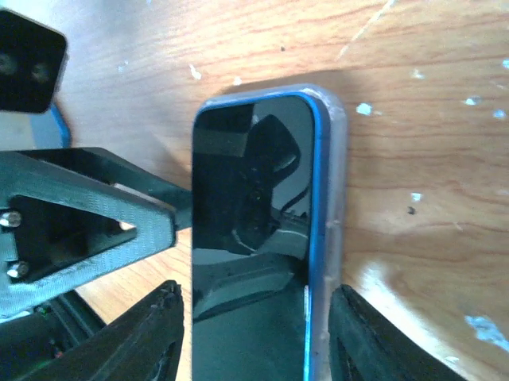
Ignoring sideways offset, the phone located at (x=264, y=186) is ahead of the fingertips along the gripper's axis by 3.0 cm.
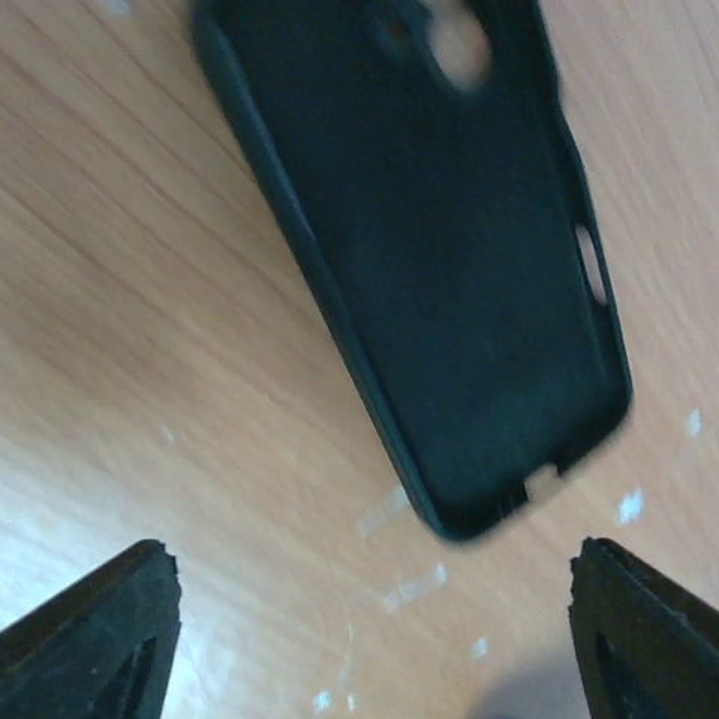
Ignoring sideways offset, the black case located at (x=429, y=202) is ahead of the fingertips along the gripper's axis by 7.1 cm.
